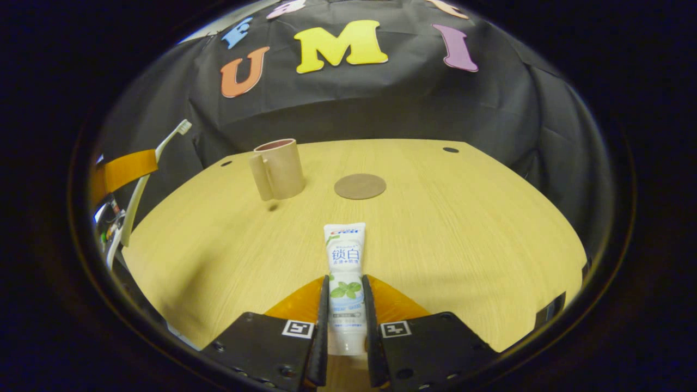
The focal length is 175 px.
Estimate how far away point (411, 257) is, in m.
0.17
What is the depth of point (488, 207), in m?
0.22
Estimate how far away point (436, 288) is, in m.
0.13
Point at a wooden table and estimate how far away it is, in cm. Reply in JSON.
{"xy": [463, 228], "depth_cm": 19.5}
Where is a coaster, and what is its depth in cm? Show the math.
Position in the image: (360, 186)
Endpoints: (334, 186), (385, 186)
Apparent size = 385 - 334 = 51 px
Physical size ~ 9.4 cm
Depth = focal length * physical size / apparent size = 175 * 9.4 / 51 = 32.3 cm
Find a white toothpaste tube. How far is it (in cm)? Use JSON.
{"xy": [344, 256], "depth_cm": 14.7}
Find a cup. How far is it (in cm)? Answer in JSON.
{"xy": [278, 169], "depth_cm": 26.8}
